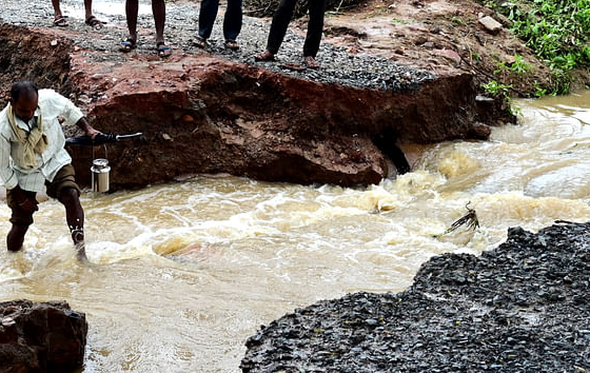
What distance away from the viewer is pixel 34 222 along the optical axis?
7703 mm

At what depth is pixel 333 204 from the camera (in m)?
8.64

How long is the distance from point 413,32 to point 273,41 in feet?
11.8

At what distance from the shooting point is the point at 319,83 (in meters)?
9.28

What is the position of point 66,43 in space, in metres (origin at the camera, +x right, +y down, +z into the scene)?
(-2.43, -1.52, 9.48)

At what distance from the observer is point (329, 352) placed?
4.70 meters

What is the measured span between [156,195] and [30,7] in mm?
4408

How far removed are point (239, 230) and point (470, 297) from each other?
285 centimetres

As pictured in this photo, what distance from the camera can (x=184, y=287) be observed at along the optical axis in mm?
6700

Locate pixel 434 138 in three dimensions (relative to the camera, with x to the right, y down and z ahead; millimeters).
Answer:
(1529, -539, 10310)

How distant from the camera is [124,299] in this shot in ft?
21.1

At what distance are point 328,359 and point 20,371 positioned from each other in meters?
1.70

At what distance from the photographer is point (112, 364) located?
5.57m

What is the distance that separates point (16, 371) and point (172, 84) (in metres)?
4.20

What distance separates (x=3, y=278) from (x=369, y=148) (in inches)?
166

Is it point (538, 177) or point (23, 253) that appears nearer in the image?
point (23, 253)

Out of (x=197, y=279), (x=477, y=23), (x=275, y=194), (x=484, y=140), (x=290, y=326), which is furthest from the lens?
(x=477, y=23)

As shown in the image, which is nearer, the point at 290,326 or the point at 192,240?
the point at 290,326

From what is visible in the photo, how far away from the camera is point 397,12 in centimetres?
1380

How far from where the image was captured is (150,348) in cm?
579

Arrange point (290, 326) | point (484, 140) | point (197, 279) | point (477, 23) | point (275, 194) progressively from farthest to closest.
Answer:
point (477, 23) > point (484, 140) > point (275, 194) > point (197, 279) > point (290, 326)

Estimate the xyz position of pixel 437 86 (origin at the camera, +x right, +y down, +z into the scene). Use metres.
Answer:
(1.57, -1.11, 10.28)

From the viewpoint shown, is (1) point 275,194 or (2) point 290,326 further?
(1) point 275,194
